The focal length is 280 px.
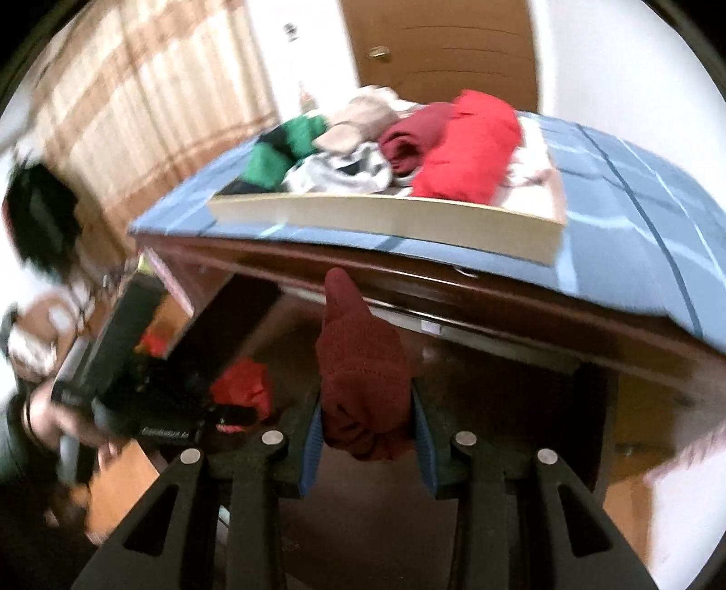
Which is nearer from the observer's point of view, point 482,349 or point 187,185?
point 482,349

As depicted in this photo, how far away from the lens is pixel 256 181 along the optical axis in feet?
0.71

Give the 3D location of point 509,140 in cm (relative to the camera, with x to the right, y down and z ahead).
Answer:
(11.7, -14.0, 17.4)

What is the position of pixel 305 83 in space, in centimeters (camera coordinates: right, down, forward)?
(-29.6, -112.3, 100.5)

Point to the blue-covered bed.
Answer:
(635, 191)

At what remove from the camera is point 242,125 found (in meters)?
1.05

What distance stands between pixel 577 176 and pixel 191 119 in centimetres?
169.1

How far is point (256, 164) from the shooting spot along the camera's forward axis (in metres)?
0.21

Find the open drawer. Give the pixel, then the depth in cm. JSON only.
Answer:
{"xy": [454, 363], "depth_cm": 27.9}

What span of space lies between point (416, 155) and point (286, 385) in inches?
10.46

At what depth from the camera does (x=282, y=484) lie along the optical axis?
0.06 metres

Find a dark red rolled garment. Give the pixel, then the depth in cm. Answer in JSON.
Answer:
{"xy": [361, 368], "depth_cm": 10.0}

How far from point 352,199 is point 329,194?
1.9 centimetres

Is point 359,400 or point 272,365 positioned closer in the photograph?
point 359,400

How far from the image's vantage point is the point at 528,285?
0.437 ft

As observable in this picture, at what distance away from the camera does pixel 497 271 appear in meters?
0.14

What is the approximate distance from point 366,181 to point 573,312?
165mm

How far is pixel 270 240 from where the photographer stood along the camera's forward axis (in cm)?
21.1

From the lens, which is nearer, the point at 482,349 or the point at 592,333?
the point at 592,333

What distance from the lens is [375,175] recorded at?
196mm
